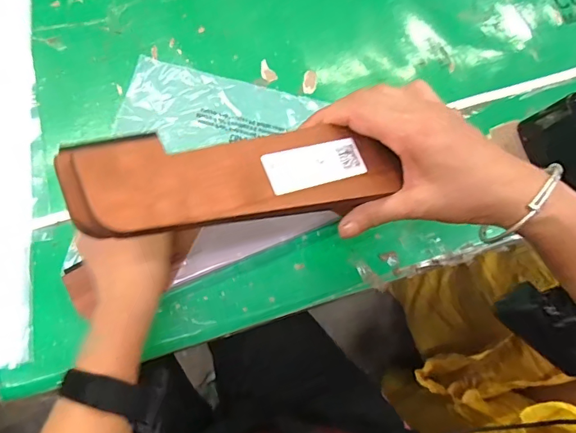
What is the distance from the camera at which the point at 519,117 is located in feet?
1.70

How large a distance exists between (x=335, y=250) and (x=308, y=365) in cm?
17.9

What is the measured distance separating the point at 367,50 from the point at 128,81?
26.5cm

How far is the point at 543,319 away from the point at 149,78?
41.5 cm

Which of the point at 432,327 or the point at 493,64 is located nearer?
the point at 493,64

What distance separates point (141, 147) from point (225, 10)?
31.1cm

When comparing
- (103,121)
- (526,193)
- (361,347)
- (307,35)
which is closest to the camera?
(526,193)

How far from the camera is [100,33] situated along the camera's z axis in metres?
0.47

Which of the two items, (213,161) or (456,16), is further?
(456,16)

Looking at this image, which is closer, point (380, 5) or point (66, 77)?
point (66, 77)

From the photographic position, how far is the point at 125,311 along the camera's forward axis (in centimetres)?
29.7

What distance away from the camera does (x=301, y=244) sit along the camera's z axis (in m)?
0.43

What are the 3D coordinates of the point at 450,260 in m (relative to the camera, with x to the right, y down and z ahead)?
(0.158, 0.046, 0.459)

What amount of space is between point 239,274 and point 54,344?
0.18 m

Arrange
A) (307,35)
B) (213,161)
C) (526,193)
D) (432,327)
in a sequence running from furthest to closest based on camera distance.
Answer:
(432,327), (307,35), (526,193), (213,161)

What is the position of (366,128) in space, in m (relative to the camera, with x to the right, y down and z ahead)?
(0.052, -0.060, 0.321)

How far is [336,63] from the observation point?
0.51 m

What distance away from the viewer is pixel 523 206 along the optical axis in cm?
30.4

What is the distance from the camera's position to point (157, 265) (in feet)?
1.04

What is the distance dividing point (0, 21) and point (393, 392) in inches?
37.57

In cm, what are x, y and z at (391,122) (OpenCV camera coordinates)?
(6.7, -6.2, 31.3)

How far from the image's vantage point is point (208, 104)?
465mm

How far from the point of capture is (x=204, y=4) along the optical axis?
0.50 meters
